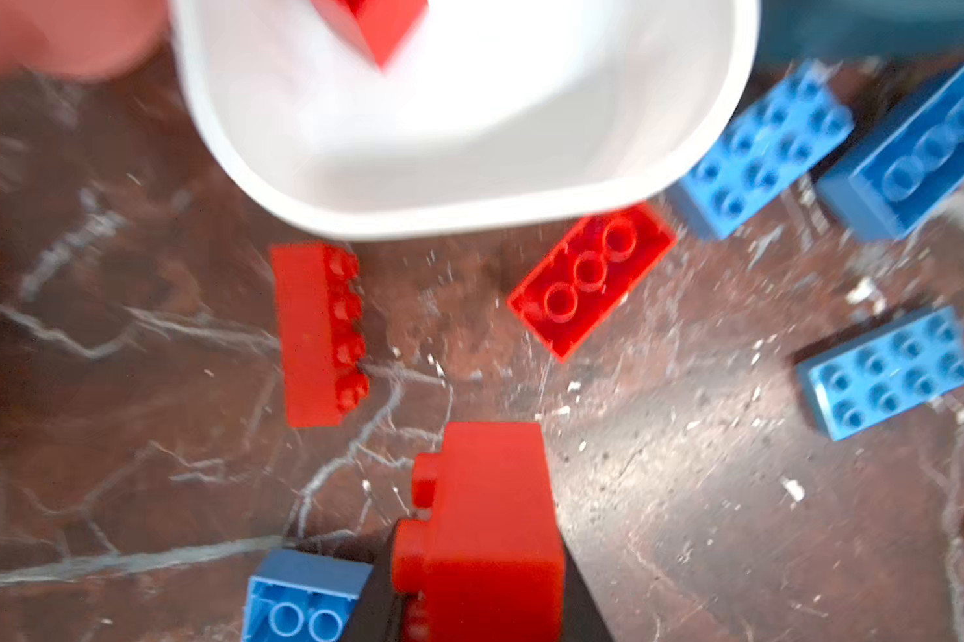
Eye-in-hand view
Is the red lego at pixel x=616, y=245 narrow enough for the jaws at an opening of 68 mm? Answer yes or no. Yes
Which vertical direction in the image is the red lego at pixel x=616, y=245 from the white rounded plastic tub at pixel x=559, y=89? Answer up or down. Down
